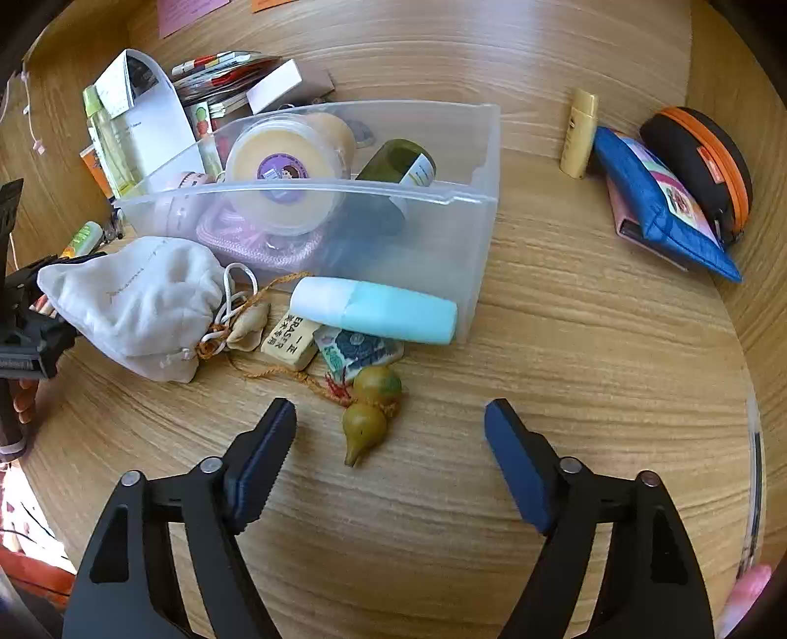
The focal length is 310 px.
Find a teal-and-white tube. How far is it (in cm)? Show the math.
Pixel: (373, 309)
Edges: (293, 293), (456, 325)
Size in the image = √((456 − 293)² + (325 − 293)²) = 166 px
Real size ≈ 7.2 cm
Depth = focal length × real size ÷ size in the image = 310 × 7.2 ÷ 166 = 13.4 cm
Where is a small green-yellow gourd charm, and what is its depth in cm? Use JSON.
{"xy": [369, 418], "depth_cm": 11.0}
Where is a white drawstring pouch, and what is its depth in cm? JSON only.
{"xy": [132, 300], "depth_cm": 10.1}
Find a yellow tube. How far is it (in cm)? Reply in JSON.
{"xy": [581, 132], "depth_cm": 21.2}
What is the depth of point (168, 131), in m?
0.223
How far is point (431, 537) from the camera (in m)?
0.093
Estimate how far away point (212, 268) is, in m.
0.137
